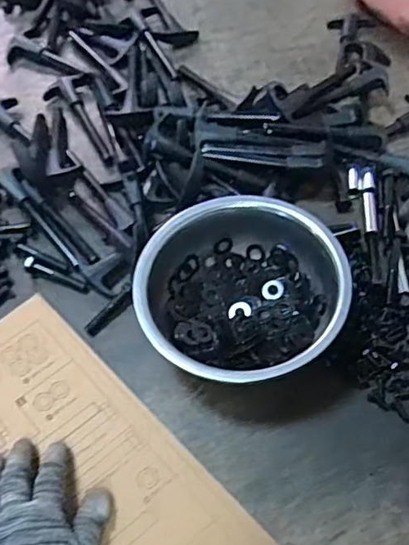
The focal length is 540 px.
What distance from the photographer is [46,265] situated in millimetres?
558

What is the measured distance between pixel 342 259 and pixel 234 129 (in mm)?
210

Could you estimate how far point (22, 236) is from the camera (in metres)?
0.578

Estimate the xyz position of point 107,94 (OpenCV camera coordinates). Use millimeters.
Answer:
(-103, -184, 674)

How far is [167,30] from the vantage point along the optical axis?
763 mm

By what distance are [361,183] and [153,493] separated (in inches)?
15.06

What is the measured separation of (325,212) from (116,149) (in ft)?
0.778

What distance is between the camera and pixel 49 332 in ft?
1.655

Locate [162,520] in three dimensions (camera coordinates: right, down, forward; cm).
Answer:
(-3.3, 19.3, 39.5)

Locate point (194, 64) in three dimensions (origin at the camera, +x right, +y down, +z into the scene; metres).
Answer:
(-0.007, -0.243, 0.751)

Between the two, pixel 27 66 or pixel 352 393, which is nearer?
pixel 352 393

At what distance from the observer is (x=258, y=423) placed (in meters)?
0.451

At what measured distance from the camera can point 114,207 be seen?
0.593 m

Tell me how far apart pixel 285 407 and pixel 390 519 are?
0.419ft

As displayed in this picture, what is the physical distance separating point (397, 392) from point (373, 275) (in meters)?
0.120

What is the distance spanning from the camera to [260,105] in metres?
0.637

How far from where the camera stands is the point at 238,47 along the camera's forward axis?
762mm

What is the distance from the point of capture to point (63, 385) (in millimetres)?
474

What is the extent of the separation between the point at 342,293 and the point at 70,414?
25.0cm

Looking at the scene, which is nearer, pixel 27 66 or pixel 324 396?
pixel 324 396

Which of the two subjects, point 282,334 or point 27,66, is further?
point 27,66
